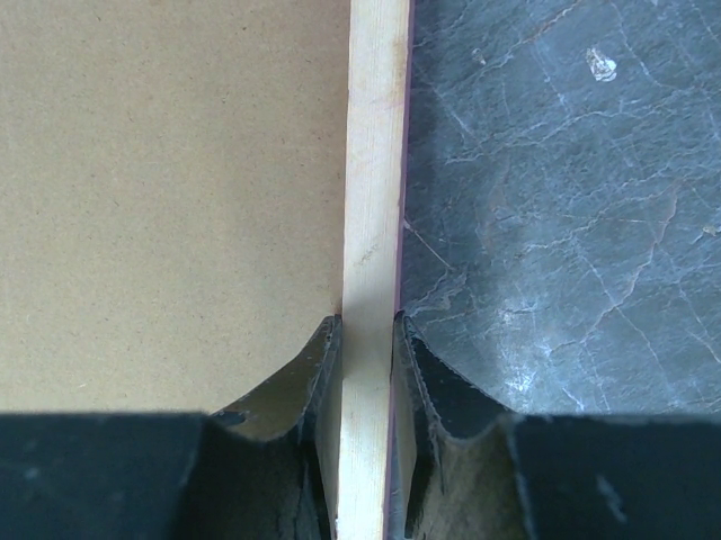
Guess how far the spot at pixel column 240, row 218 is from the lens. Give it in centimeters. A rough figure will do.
Its depth is about 16 centimeters.
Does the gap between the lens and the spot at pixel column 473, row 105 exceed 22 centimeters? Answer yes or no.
No.
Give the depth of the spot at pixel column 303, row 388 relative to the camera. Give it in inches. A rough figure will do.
Estimated at 3 inches.
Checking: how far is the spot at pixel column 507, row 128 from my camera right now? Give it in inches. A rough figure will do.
The depth is 6 inches.
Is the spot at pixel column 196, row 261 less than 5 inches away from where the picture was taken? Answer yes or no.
No.
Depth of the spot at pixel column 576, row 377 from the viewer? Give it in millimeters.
Around 153 millimeters.
